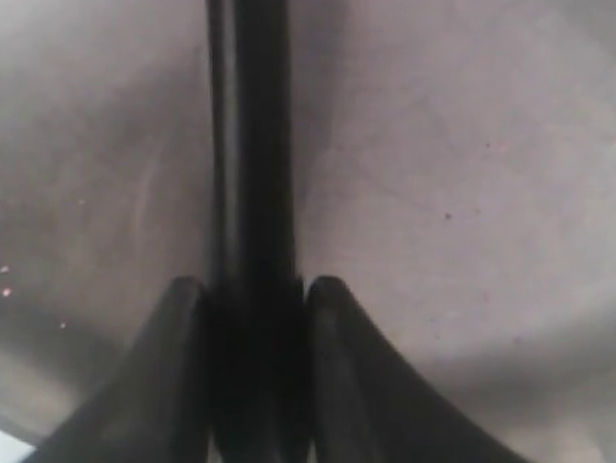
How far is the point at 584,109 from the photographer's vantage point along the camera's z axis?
135mm

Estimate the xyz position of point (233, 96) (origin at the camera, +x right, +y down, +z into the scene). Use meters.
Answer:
(-0.012, -0.022, 0.116)

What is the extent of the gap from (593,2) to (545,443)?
0.289 ft

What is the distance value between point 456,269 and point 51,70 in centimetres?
8.7

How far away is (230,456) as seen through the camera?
4.88 inches

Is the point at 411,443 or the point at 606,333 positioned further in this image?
the point at 606,333

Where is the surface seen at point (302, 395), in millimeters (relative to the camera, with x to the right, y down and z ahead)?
(-1, 28, 124)

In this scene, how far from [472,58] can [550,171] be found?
1.05 inches

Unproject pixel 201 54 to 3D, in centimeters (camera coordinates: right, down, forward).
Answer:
(-1.9, -3.2, 12.7)

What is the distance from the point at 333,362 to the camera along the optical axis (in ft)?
0.328

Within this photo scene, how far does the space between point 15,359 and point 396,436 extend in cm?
9.6

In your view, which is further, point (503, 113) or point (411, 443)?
point (503, 113)

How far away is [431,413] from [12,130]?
9.3 centimetres

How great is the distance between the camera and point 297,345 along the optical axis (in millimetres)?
123

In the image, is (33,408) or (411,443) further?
(33,408)

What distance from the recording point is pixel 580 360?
0.501 feet

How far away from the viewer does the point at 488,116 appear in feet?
0.443

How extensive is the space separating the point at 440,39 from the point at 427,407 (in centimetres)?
7.2

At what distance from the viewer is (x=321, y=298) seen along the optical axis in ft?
0.375

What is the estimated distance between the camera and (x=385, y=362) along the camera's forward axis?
0.095 meters

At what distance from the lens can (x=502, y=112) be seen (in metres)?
0.135
